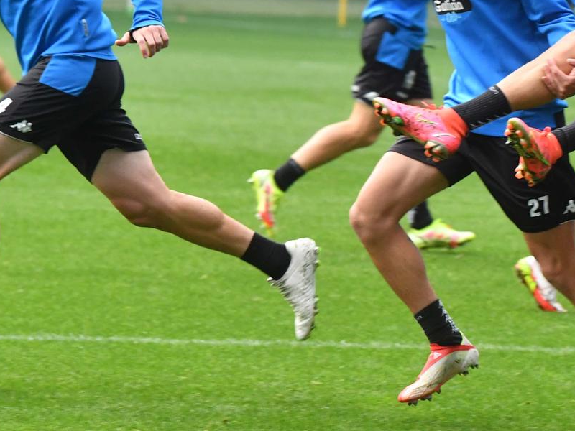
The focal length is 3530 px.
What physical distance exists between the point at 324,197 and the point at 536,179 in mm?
10669

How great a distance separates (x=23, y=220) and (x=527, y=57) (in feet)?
23.2

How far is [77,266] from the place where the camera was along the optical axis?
51.6 feet

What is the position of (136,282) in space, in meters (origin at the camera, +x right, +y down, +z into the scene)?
(-0.65, 0.29, 15.13)

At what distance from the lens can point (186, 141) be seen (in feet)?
79.4

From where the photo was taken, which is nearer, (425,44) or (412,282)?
(412,282)

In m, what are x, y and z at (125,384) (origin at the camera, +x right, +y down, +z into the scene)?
(-0.53, 0.56, 11.68)

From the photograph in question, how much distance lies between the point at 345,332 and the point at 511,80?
132 inches

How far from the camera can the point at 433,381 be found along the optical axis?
11.2 metres

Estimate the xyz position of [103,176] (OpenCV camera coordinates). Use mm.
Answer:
(-624, -134, 12053)

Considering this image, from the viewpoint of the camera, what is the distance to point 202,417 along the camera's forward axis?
10.9 meters

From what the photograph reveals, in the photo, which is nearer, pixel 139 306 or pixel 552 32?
pixel 552 32

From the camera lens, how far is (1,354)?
12.4 meters

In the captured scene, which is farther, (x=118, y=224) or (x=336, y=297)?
(x=118, y=224)

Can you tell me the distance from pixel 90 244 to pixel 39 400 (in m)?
5.63

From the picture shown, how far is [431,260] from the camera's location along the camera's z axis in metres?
17.1

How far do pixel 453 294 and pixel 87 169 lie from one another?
358 cm

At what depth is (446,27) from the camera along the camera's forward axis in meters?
11.3

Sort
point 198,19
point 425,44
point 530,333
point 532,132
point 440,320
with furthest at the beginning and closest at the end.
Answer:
point 198,19 > point 425,44 > point 530,333 > point 440,320 > point 532,132

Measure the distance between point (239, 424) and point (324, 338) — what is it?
2625 mm

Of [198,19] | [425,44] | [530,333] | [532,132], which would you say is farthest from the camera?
[198,19]

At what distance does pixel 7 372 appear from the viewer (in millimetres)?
11889

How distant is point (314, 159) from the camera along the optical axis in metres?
18.2
